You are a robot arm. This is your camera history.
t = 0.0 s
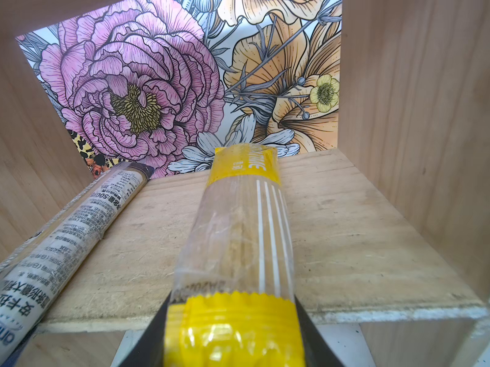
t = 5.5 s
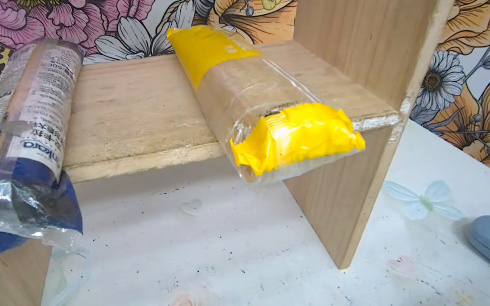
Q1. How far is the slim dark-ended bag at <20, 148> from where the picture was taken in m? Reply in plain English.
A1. Maybe 0.160 meters.

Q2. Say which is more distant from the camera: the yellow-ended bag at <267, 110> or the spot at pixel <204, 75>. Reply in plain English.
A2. The spot at pixel <204, 75> is further.

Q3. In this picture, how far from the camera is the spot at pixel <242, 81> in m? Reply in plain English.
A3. The camera is 0.234 meters from the spot at pixel <242, 81>.

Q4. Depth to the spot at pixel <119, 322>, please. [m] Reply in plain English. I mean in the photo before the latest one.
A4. I'd say 0.139 meters.

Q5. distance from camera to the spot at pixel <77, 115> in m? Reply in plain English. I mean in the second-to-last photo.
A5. The depth is 0.397 meters.

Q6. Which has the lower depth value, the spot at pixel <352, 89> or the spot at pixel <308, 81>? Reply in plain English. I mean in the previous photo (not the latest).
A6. That's the spot at pixel <352, 89>.

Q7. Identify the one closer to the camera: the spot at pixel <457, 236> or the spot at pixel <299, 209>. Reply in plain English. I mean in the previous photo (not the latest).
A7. The spot at pixel <457, 236>, by the look of it.

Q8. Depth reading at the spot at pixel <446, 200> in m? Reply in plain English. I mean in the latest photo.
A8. The depth is 0.517 meters.

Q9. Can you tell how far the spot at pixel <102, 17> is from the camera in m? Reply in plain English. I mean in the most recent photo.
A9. About 0.462 meters from the camera.

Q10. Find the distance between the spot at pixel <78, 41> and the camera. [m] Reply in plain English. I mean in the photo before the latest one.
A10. 0.342 meters, roughly.

